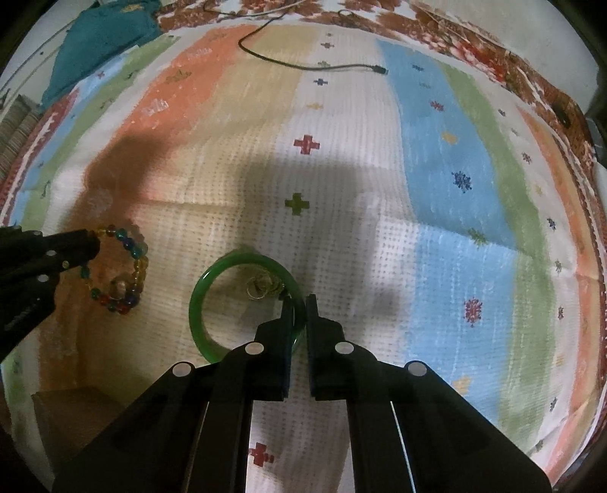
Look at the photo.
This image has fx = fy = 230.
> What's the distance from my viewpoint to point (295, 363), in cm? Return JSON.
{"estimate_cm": 12.4}
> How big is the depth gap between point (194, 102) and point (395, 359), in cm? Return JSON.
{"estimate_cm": 7.1}
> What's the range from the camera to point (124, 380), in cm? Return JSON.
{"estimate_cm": 11.0}
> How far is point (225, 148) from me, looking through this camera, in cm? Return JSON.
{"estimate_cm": 17.1}
